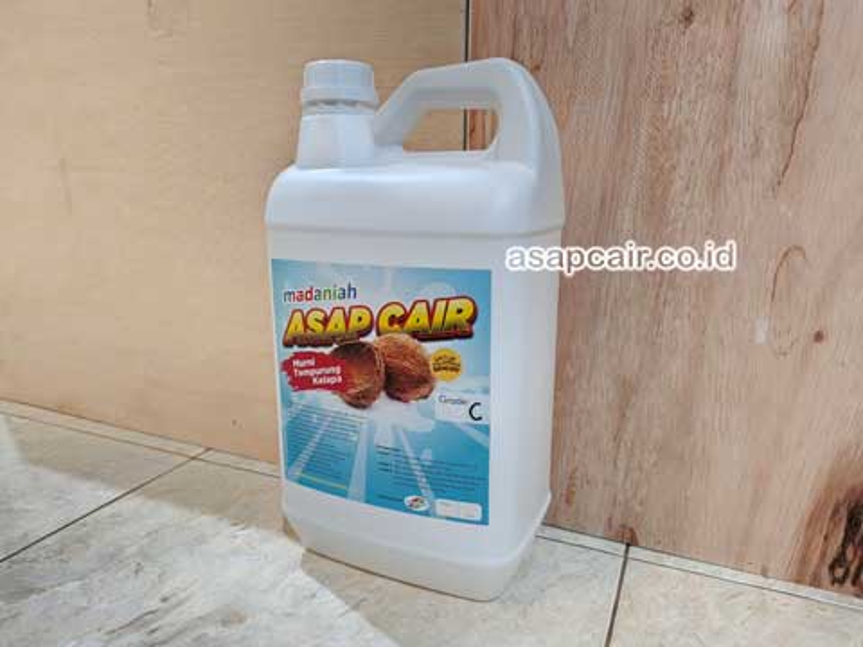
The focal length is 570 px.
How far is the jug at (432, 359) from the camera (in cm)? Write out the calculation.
Opposite edges: (425, 67), (425, 588)
Actual size ≈ 34.5 cm
Size in the image = 588 − 67 = 521 px
Distance from the camera = focal length × actual size ÷ size in the image = 570 × 34.5 ÷ 521 = 37.7 cm
